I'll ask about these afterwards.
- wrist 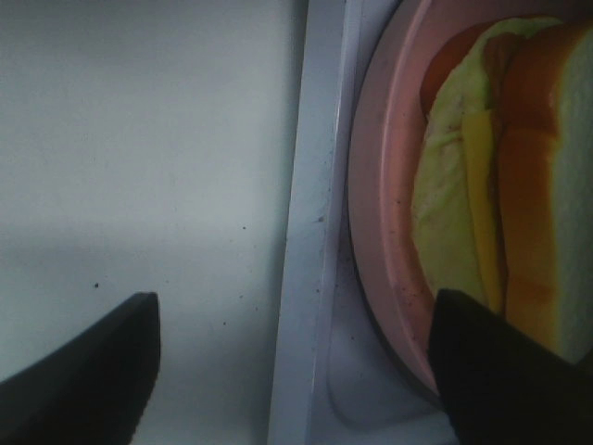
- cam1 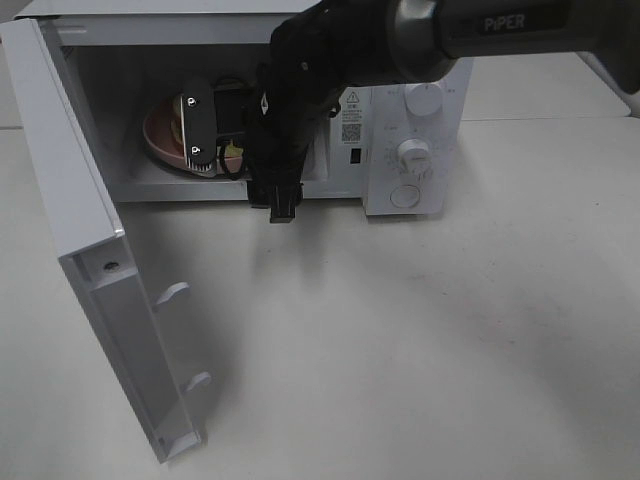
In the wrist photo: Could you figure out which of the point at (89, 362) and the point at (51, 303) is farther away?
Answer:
It would be the point at (51, 303).
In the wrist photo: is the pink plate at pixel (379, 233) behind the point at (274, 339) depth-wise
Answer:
no
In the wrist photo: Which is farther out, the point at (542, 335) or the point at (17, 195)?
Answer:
The point at (542, 335) is further.
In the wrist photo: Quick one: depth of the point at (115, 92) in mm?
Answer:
Maybe 180 mm.
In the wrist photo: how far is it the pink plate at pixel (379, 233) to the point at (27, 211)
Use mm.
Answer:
They're about 127 mm apart.
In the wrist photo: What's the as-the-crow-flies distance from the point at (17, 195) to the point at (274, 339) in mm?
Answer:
Roughly 129 mm in a straight line.
